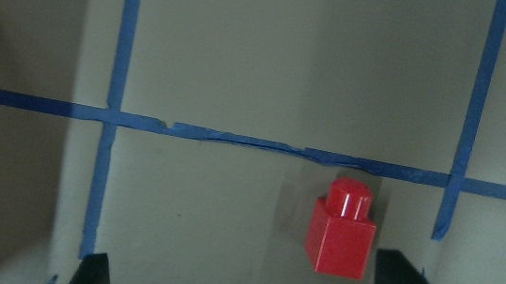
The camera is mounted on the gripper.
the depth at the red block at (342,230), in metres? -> 0.268 metres
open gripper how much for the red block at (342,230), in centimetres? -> 4.0 centimetres
